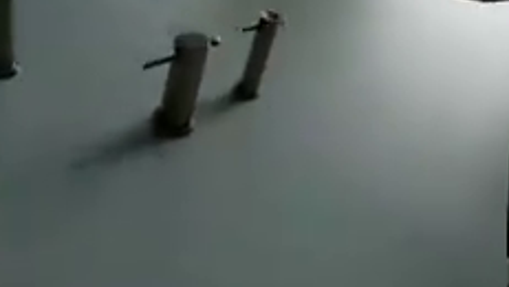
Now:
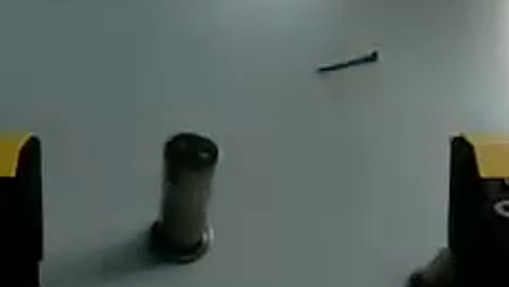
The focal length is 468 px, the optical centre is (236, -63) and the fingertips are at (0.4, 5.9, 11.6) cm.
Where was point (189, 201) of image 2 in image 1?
[6, 45]
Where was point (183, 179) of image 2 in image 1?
out of view
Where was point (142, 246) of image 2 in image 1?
out of view
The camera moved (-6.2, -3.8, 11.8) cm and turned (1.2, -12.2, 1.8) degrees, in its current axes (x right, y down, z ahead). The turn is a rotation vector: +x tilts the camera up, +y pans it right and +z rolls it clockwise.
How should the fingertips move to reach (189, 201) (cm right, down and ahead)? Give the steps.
In image 1: (6, 45)
Lens distortion: too large to triangulate
Estimated depth ≈ 14.6 cm
Right of the camera ≈ -1.6 cm
Down from the camera ≈ 9.3 cm
Offset = (right, down, depth) − fingertips = (-1.6, 9.3, 14.6) − (0.4, 5.9, 11.6) = (-2.0, 3.4, 3.0) cm
Would the fingertips close on that exact spot? no
